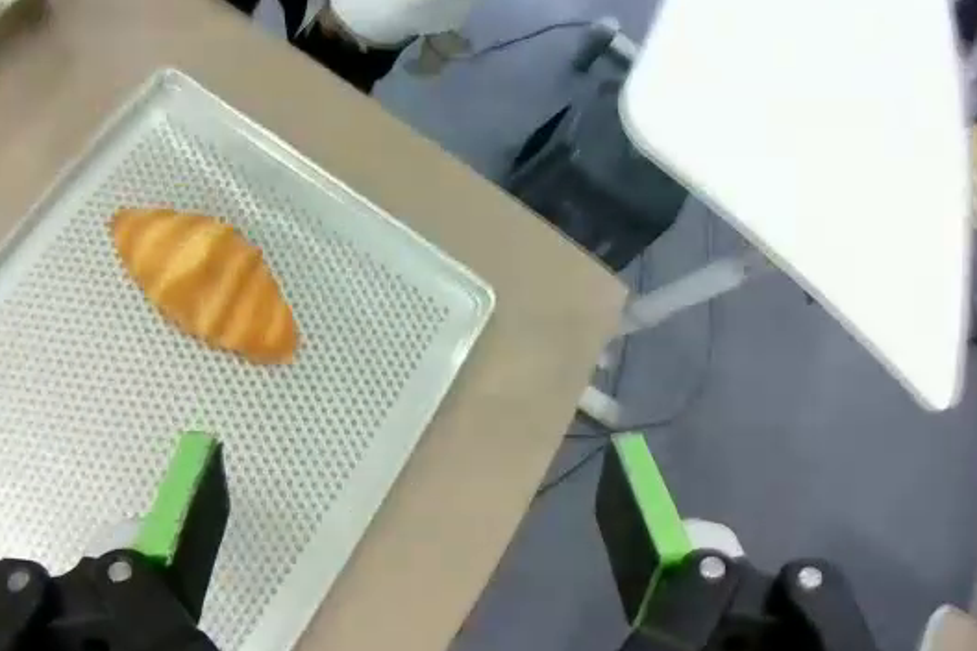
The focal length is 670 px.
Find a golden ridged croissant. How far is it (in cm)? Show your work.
Pixel: (208, 278)
Edge pixels: (173, 322), (241, 237)
Span in the image = sqrt((241 - 173)^2 + (322 - 237)^2) = 109 px
Actual span ≈ 6.9 cm
Distance from the camera = focal length * actual span / span in the image = 670 * 6.9 / 109 = 42.4 cm
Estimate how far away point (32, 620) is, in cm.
7.5
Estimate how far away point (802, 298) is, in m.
1.791
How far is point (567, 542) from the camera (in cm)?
135.2
